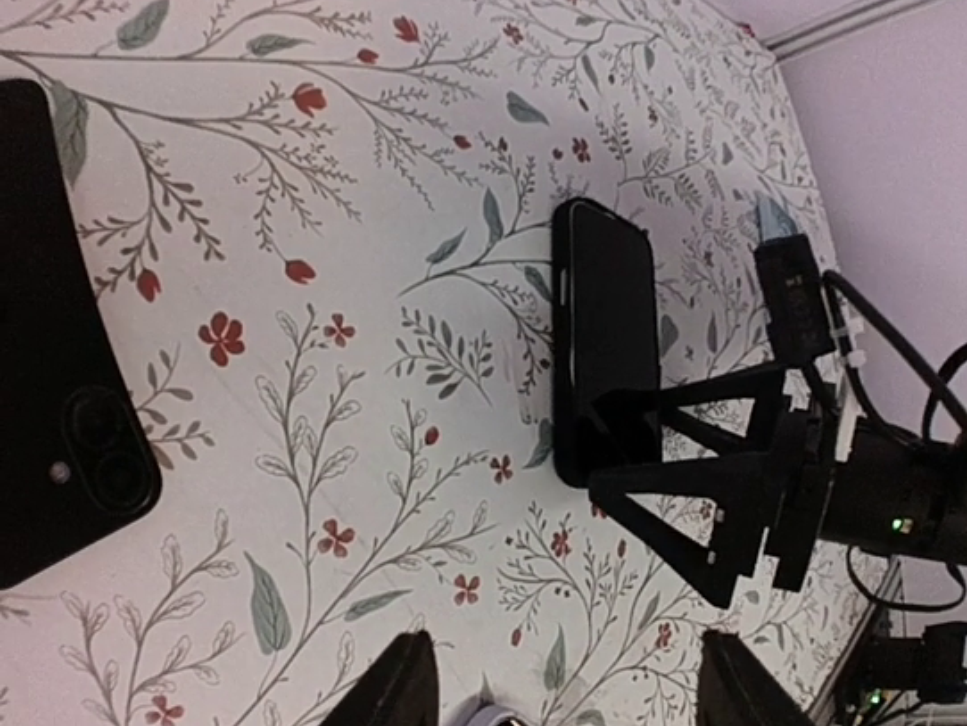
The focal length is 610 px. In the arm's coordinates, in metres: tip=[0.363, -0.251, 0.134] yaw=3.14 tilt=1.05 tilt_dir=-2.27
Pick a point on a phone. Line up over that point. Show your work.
Phone: pixel (81, 477)
Where the gripper would land: (277, 583)
Gap right in the image: about -0.068 m
Gap up in the image: about 0.027 m
Image right, in the arm's axes = (cos(yaw), sin(yaw)) = (cos(3.14), sin(3.14)) = (-1.000, 0.002)
Image up, in the arm's axes = (-sin(yaw), cos(yaw)) = (-0.002, -1.000)
Move = gap right * image right + gap up * image up = -0.068 * (-1.000, 0.002) + 0.027 * (-0.002, -1.000) = (0.068, -0.027) m
Target = tip + move = (0.363, -0.251) + (0.068, -0.027) = (0.431, -0.278) m
Length of the move = sqrt(0.068^2 + (-0.027)^2) = 0.073 m
Already lined up (within 0.02 m)? 0.073 >= 0.02, so no
